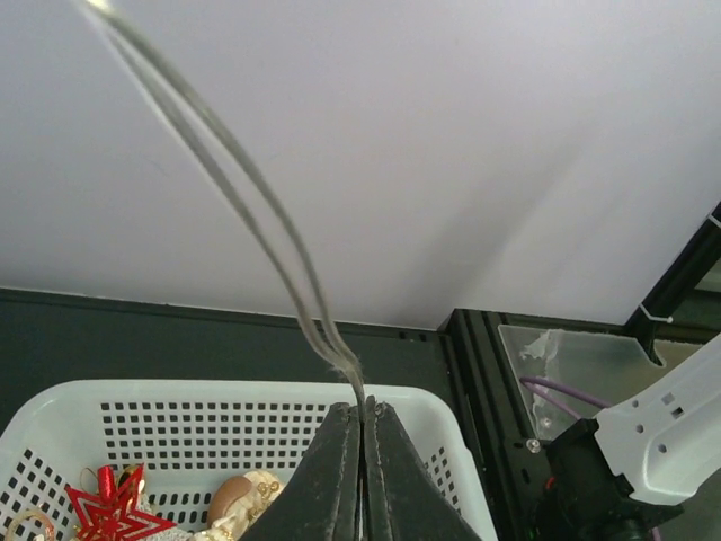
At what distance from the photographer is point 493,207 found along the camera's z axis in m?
0.550

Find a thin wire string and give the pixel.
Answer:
(335,355)

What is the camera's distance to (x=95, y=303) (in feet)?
1.835

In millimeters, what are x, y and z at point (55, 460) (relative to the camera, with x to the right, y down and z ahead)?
(-239, 146, 341)

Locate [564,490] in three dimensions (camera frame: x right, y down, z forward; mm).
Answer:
(164, 175, 353)

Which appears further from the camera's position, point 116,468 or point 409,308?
point 409,308

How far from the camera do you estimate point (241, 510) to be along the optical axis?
37.1 centimetres

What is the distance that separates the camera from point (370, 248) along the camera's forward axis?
58.3 centimetres

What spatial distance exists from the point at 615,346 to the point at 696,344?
152 millimetres

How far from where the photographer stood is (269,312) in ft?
2.128

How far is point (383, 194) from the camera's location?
1.746ft

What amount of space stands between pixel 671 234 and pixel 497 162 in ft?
0.919

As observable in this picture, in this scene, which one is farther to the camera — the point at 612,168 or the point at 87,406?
the point at 612,168

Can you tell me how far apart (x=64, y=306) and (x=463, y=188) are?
1.679ft

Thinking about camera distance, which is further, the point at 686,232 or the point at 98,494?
the point at 686,232

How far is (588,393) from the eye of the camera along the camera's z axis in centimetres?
56.3

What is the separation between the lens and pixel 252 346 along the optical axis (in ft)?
1.813

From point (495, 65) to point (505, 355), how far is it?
0.360 meters
